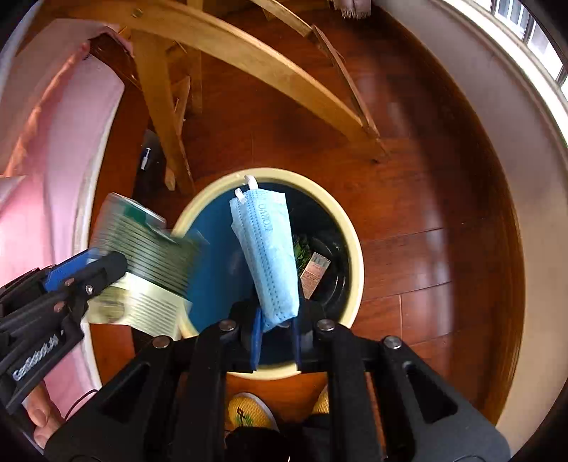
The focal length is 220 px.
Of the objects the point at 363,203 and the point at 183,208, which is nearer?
the point at 363,203

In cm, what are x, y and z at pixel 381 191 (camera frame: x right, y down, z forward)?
(22.7, -7.0, 43.2)

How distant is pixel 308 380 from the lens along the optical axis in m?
0.39

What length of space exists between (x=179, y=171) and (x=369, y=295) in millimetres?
472

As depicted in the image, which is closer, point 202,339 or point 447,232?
point 202,339

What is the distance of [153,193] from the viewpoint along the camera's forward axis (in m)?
0.62

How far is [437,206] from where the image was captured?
38.7cm

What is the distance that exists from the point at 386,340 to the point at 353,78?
67.5 cm

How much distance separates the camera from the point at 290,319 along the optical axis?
0.08 meters

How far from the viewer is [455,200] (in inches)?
14.67

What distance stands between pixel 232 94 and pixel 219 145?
0.685 feet

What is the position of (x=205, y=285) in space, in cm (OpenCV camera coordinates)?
(-11.0, 9.5, 30.8)

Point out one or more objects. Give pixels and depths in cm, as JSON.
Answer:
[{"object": "blue face mask", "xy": [266, 249], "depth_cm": 10.0}]

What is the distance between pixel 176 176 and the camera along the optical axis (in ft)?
1.41

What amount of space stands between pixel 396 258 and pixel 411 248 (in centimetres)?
4.1

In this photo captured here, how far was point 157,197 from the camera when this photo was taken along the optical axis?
2.002 ft

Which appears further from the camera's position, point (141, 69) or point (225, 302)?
point (225, 302)

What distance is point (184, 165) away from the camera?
1.300 ft
